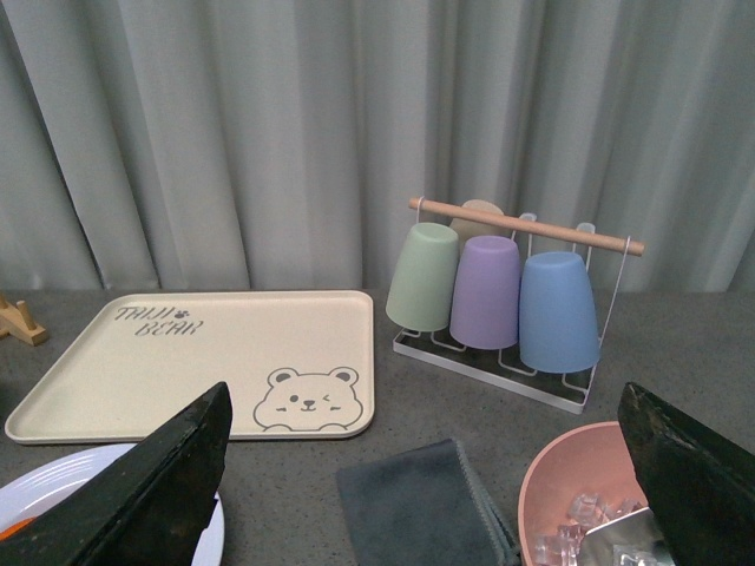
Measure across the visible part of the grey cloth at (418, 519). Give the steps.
Real span ≈ 12.2 cm
Edge pixels: (350, 539), (490, 499)
Span in pixels = sqrt((490 - 350)^2 + (539 - 499)^2) = 146 px
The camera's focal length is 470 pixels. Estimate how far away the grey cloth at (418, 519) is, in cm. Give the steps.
Distance from the camera = focal length * real span / span in pixels = 470 * 12.2 / 146 = 39.3 cm
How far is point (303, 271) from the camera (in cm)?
71.1
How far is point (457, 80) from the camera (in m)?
0.627
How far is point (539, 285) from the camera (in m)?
0.455
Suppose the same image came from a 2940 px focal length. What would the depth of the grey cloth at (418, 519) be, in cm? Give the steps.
Distance from the camera = focal length * real span / span in pixels = 2940 * 12.2 / 146 = 245.7 cm
